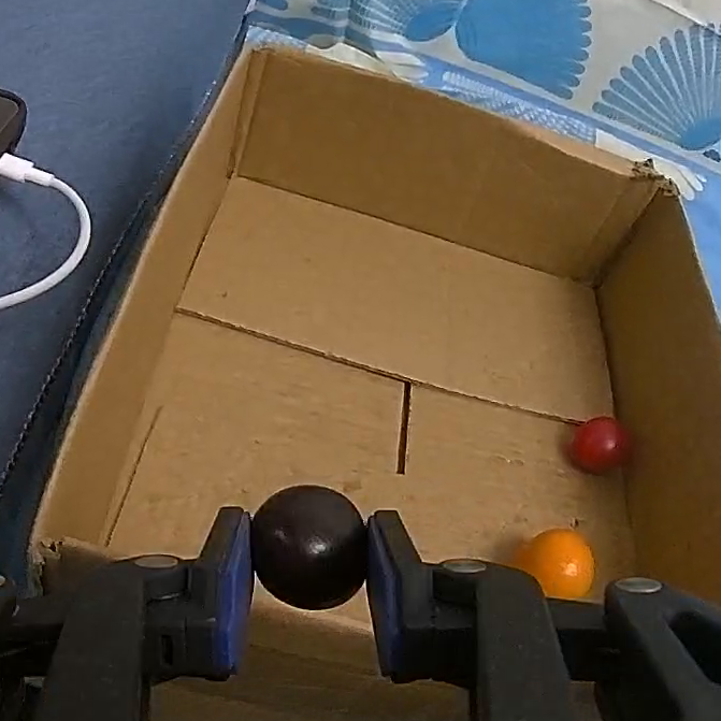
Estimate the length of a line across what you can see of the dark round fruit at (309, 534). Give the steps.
Actual size ≈ 2.2 cm
Edges: (309, 486), (309, 610)
Size in the image = 610 - 486 = 124 px
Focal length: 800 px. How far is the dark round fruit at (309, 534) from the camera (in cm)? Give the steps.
Depth = focal length * actual size / size in the image = 800 * 2.2 / 124 = 14.2 cm
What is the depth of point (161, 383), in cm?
39.6
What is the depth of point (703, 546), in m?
0.332
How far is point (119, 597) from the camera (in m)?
0.091
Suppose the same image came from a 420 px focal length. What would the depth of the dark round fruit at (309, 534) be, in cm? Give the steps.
Depth = focal length * actual size / size in the image = 420 * 2.2 / 124 = 7.5 cm
